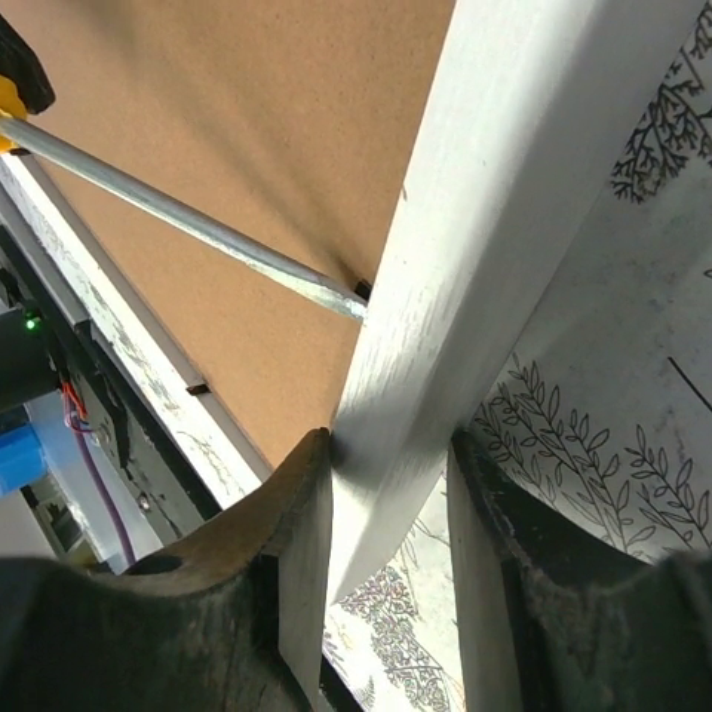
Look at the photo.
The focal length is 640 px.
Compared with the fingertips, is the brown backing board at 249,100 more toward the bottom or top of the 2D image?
The brown backing board at 249,100 is closer to the top edge than the fingertips.
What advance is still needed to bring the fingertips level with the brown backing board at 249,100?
2.9 in forward.
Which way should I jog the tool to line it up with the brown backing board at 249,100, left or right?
The answer is left.
